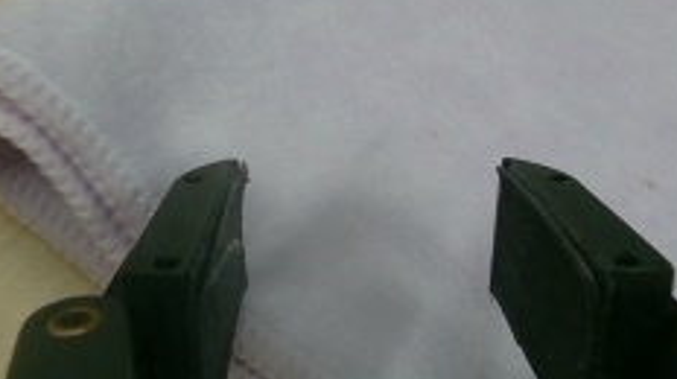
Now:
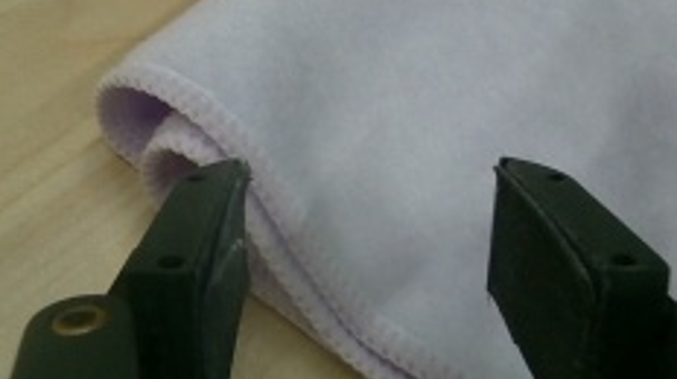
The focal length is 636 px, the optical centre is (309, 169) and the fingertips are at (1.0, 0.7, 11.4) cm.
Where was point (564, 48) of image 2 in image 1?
[483, 12]
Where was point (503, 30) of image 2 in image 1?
out of view
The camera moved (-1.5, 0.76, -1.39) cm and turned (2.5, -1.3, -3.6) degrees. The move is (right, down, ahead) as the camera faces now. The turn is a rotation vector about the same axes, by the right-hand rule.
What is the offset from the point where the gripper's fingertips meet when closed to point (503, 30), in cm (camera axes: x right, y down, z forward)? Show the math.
Match in image 1: out of view, so can't triangulate
Estimated depth ≈ 18.2 cm
Right of the camera = (x - centre x) * depth / focal length = (503 - 309) * 18.2 / 636 = 5.6 cm
Down from the camera = (y - centre y) * depth / focal length = (30 - 169) * 18.2 / 636 = -4.0 cm
From the fingertips = (right, down, depth) - fingertips = (5.6, -4.0, 18.2) - (1.0, 0.7, 11.4) = (4.6, -4.7, 6.8) cm
Is that point where the fingertips would close? no
